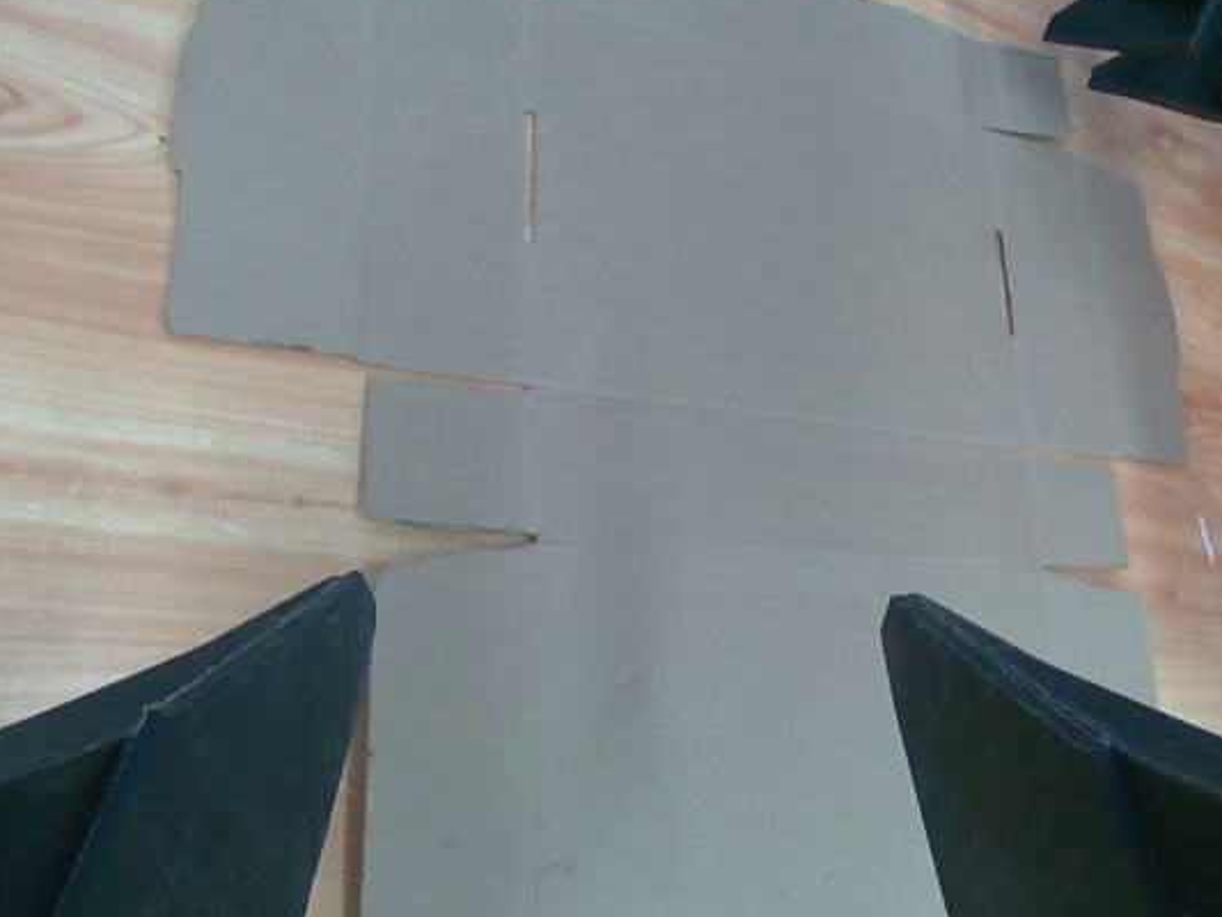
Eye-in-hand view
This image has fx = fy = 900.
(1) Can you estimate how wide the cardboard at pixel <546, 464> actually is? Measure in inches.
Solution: 2.1 in wide.
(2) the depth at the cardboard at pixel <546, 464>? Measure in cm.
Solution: Approximately 33.5 cm.
